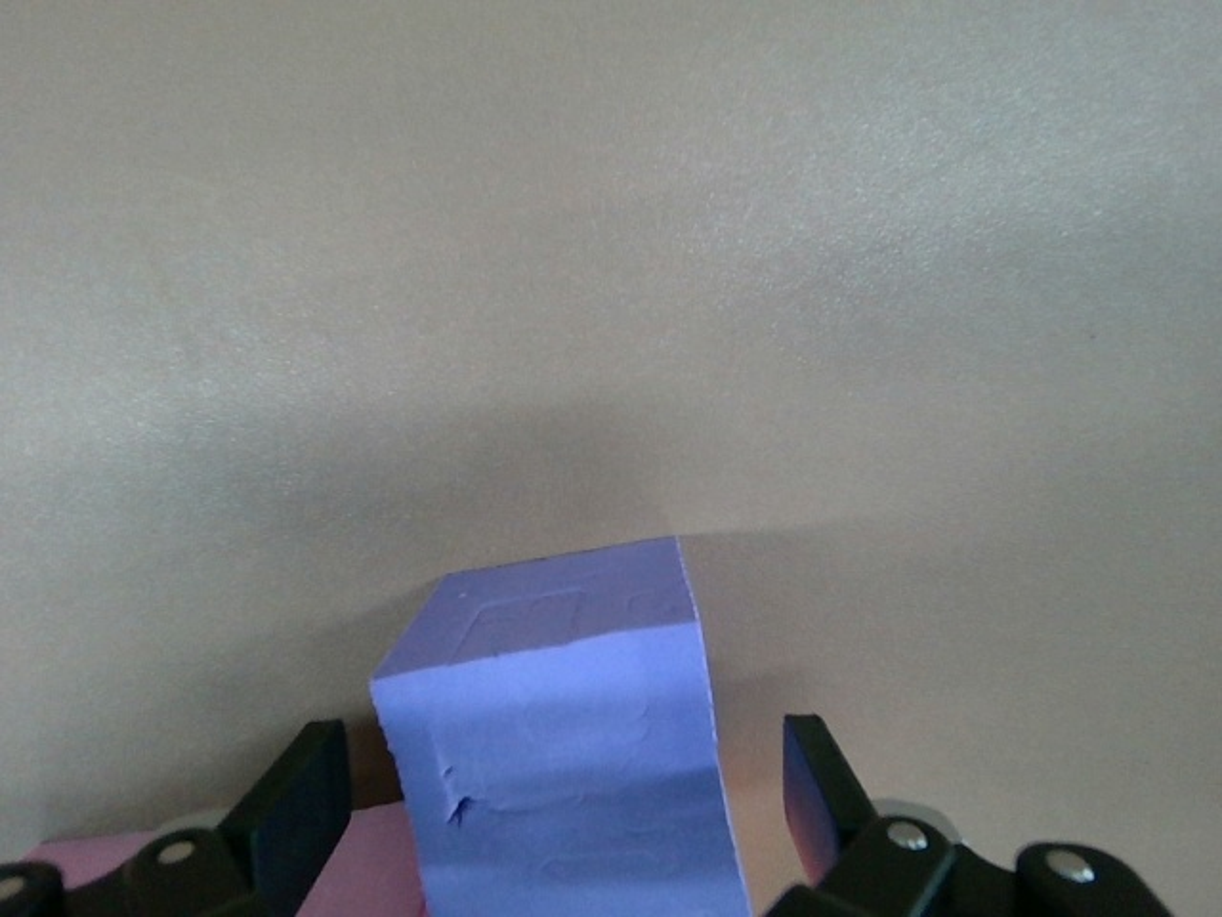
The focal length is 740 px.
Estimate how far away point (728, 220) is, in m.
0.17
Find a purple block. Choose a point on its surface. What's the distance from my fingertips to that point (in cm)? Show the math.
Where the fingertips would meet: pixel (566, 730), depth: about 16.4 cm
Purple block: pixel (545, 698), depth: about 13.1 cm
Forward = object depth - fingertip depth = 13.1 - 16.4 = -3.3 cm
Right of the fingertips: about -0.2 cm
Down from the fingertips: about -1.8 cm
Total distance = sqrt(forward^2 + right^2 + down^2) = sqrt((-3.3)^2 + (-0.2)^2 + (-1.8)^2) = 3.8 cm
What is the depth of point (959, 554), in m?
0.18
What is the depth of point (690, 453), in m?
0.18
